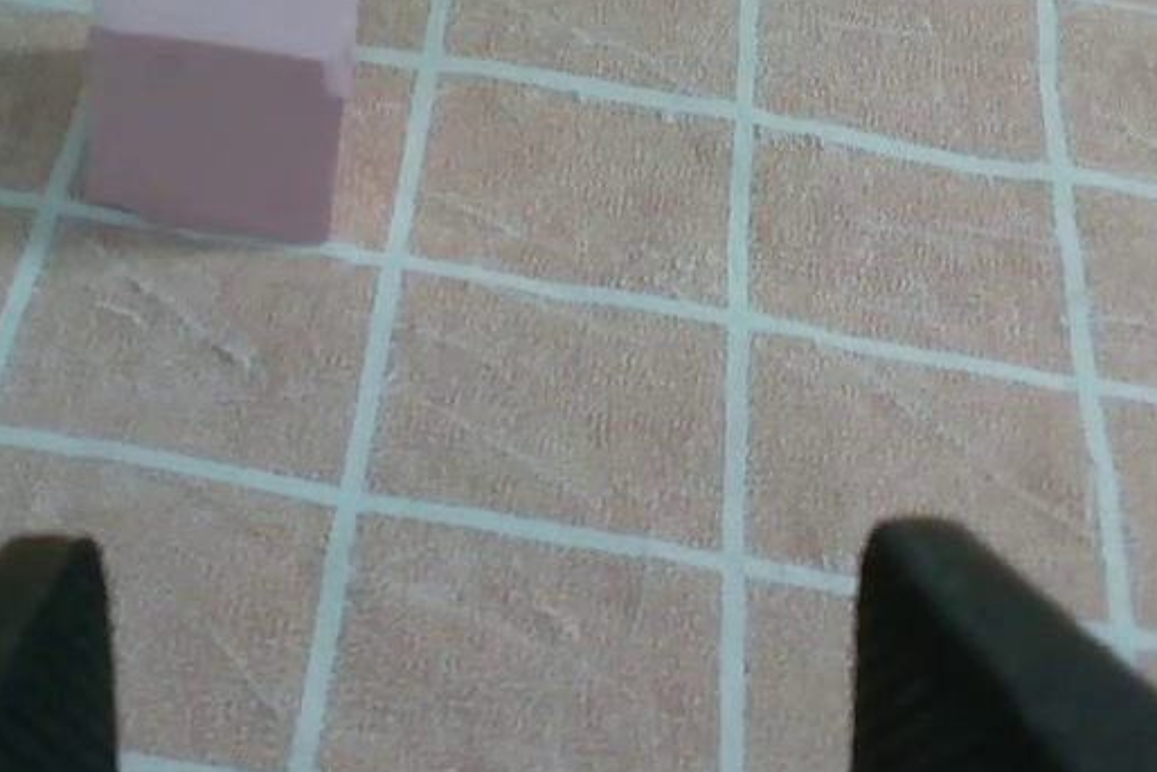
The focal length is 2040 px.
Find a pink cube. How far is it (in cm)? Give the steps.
Position in the image: (221, 43)
Endpoints: (89, 40), (352, 71)
Size in pixels = √((352 - 89)² + (71 - 40)²) = 265 px
Actual size ≈ 3.4 cm
Depth = focal length · actual size / size in pixels = 2040 · 3.4 / 265 = 26.2 cm
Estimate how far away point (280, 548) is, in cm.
24.8
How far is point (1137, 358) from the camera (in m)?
0.283
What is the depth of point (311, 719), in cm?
23.2
